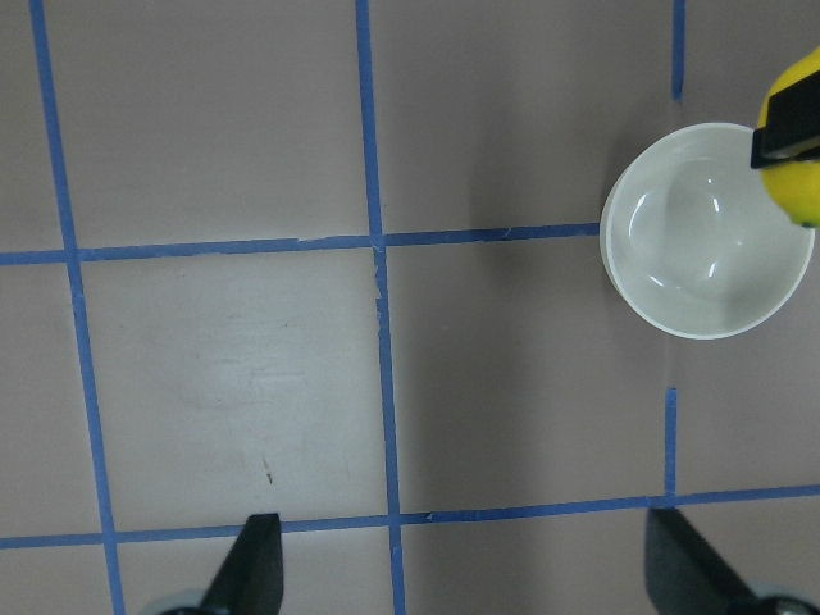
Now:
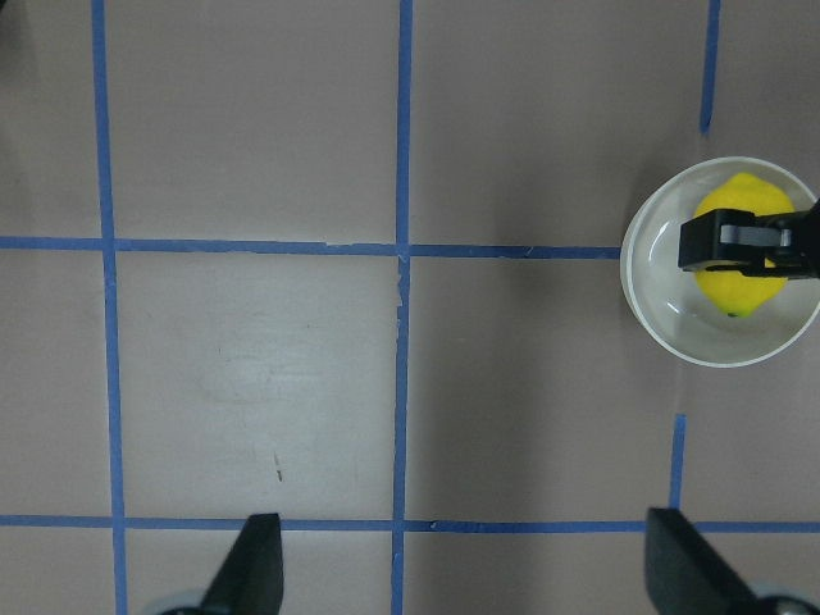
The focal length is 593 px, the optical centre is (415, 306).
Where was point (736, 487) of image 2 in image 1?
[730, 456]
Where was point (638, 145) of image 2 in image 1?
[612, 116]
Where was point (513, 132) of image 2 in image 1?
[482, 111]
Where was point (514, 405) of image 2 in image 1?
[502, 390]
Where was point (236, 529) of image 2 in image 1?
[231, 535]
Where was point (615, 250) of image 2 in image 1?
[594, 226]
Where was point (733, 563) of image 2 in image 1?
[731, 531]
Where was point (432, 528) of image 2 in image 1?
[428, 519]
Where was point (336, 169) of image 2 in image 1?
[302, 162]
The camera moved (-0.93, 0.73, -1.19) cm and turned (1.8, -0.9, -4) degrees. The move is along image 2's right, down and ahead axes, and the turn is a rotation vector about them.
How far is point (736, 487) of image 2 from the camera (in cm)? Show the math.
In image 1: (730, 456)
Lens distortion: small
With the camera's turn undone = (730, 456) rotated by (-1.8, 0.9, 4) degrees = (733, 500)
Shift in y = 500 − 487 = 13 px
Pixels from centre = 500 − 306 = 194 px
Depth = (focal length × move down − pixels from centre × move ahead) / shift = (593 × 0.73 − 194 × (-1.19)) / 13 = (432.89 − (-230.86)) / 13 = 663.75 / 13 = 51.1 cm
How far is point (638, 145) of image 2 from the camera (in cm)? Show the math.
In image 1: (612, 116)
Lens distortion: small
With the camera's turn undone = (612, 116) rotated by (-1.8, 0.9, 4) degrees = (633, 150)
Shift in x = 633 − 638 = -5 px, too small to triangulate
Estimated depth ≈ 48.0 cm
